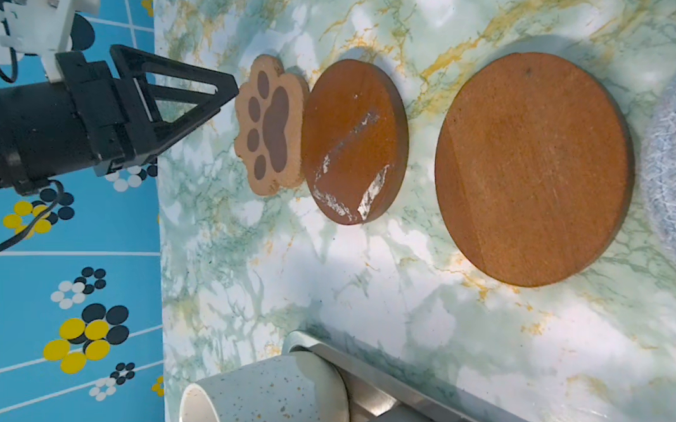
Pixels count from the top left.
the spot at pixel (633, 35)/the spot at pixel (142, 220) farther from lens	the spot at pixel (142, 220)
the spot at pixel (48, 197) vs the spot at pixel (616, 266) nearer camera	the spot at pixel (616, 266)
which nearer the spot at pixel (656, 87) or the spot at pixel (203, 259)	the spot at pixel (656, 87)
